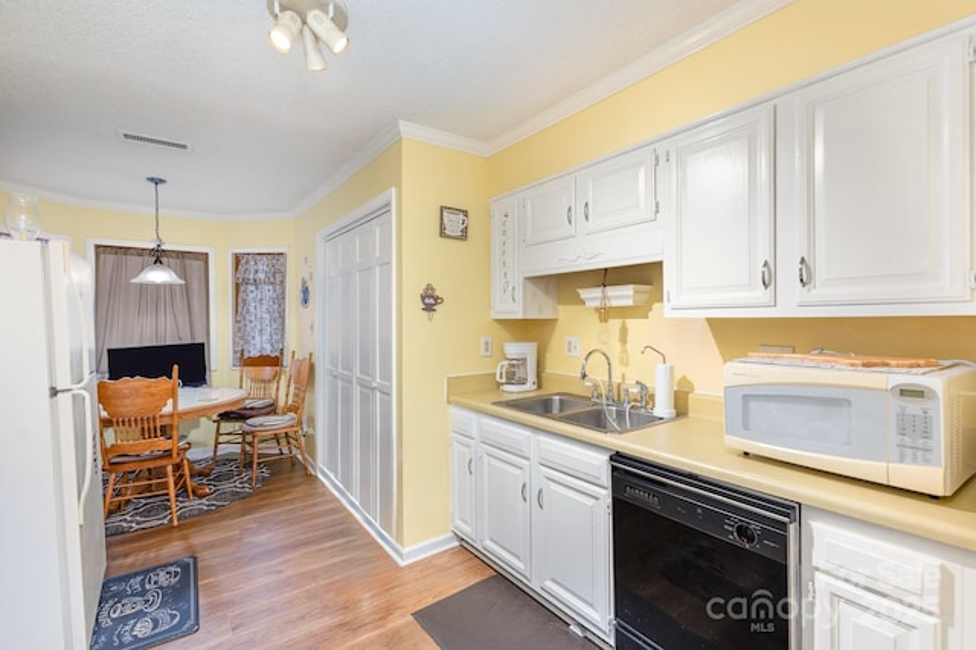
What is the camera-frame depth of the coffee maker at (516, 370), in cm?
278.5
